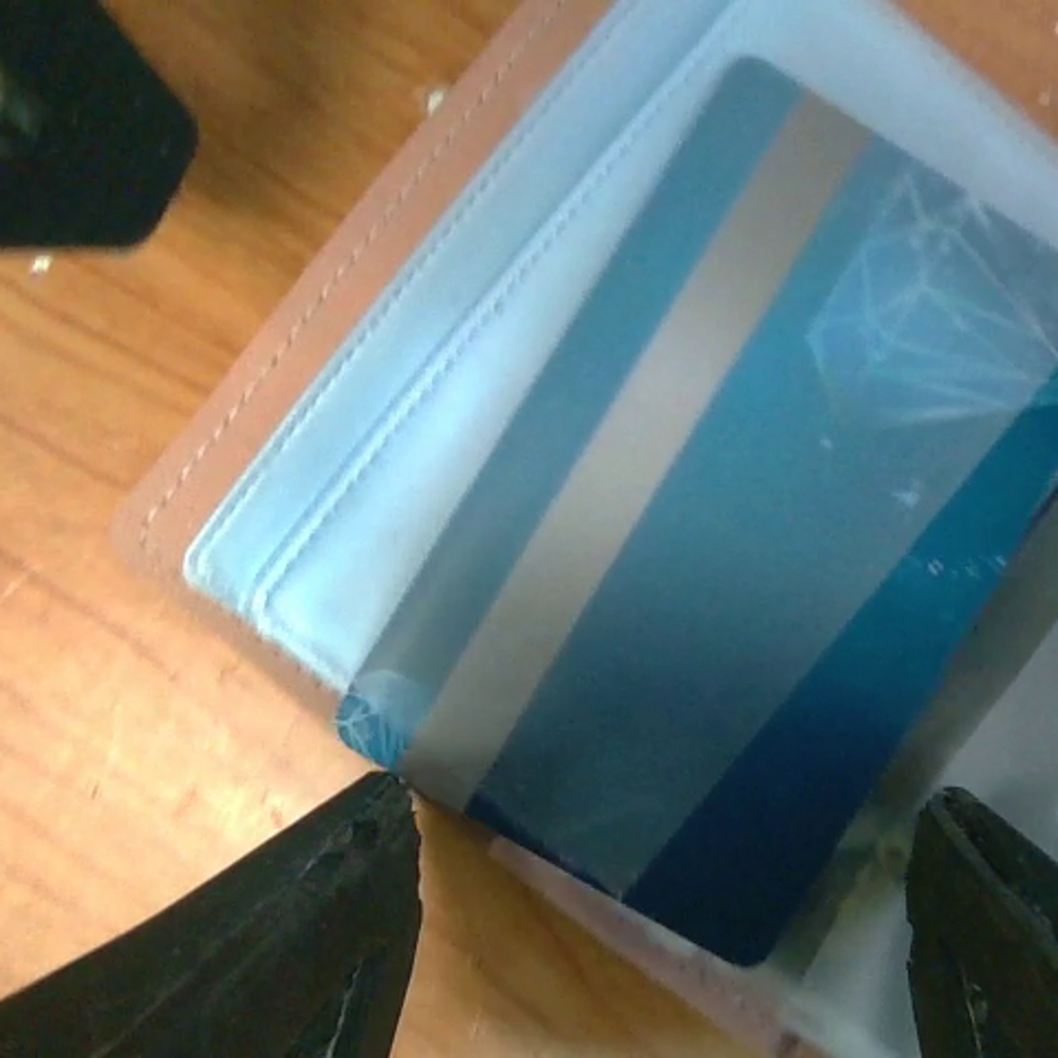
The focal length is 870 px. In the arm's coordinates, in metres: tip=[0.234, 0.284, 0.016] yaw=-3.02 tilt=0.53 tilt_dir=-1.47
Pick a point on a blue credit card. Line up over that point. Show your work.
Blue credit card: pixel (713, 571)
Going straight down, the gripper lands at: (673, 818)
Gap right in the picture ≈ 0.004 m
Gap up in the picture ≈ 0.028 m
Picture right, in the arm's axes = (cos(yaw), sin(yaw)) = (cos(-3.02), sin(-3.02)) = (-0.993, -0.121)
Picture up, in the arm's axes = (-sin(yaw), cos(yaw)) = (0.121, -0.993)
Move = gap right · picture right + gap up · picture up = 0.004 · (-0.993, -0.121) + 0.028 · (0.121, -0.993) = (-0.001, -0.028) m
New position = tip + move = (0.234, 0.284) + (-0.001, -0.028) = (0.233, 0.256) m
Distance to move = √((-0.001)² + (-0.028)²) = 0.028 m
Already lined up (within 0.02 m)? 0.028 ≥ 0.02, so no
